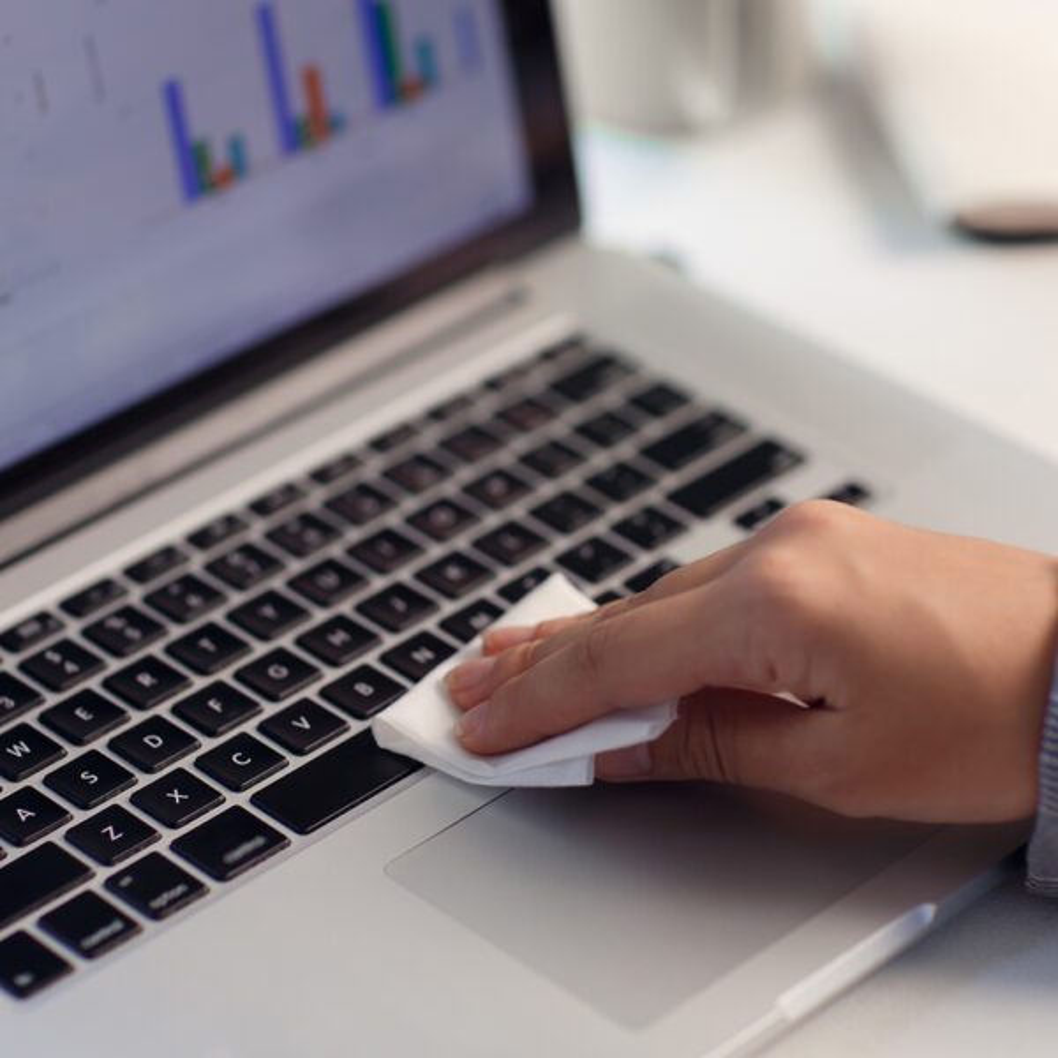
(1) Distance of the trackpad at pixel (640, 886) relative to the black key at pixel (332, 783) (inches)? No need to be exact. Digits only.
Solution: 3
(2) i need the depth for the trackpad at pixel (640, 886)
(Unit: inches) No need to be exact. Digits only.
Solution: 25
